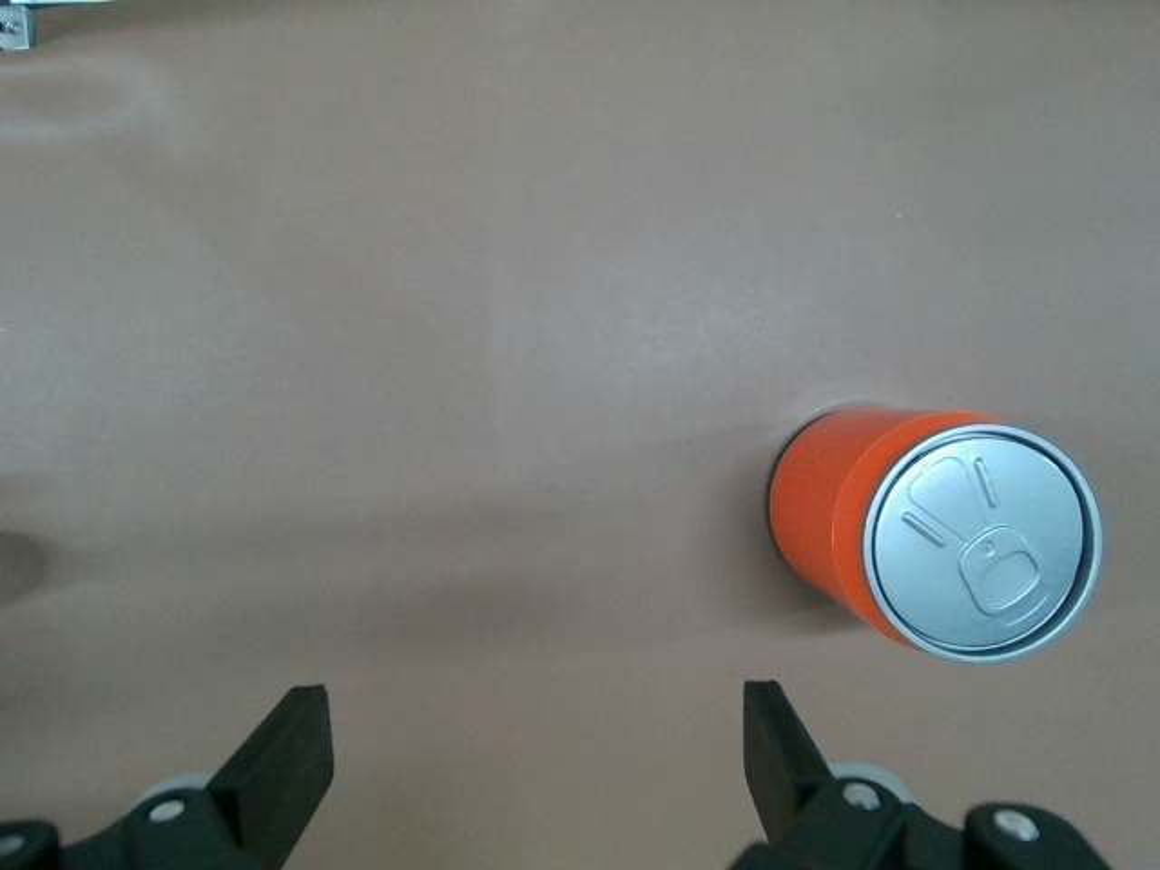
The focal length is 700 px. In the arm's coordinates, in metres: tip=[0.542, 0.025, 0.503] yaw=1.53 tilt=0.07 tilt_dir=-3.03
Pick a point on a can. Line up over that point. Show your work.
Can: at (948, 524)
Spot straight below the gripper: (574, 477)
Error right in the image ≈ 0.258 m
Error up in the image ≈ -0.016 m
Image right, in the arm's axes = (cos(yaw), sin(yaw)) = (cos(1.53), sin(1.53)) = (0.041, 0.999)
Image up, in the arm's axes = (-sin(yaw), cos(yaw)) = (-0.999, 0.041)
Move = error right × image right + error up × image up = 0.258 × (0.041, 0.999) + (-0.016) × (-0.999, 0.041) = (0.027, 0.257) m
New position = tip + move = (0.542, 0.025) + (0.027, 0.257) = (0.569, 0.282) m
Distance to move = √(0.027² + 0.257²) = 0.258 m
Lined up already (within 0.02 m)? 0.258 ≥ 0.02, so no
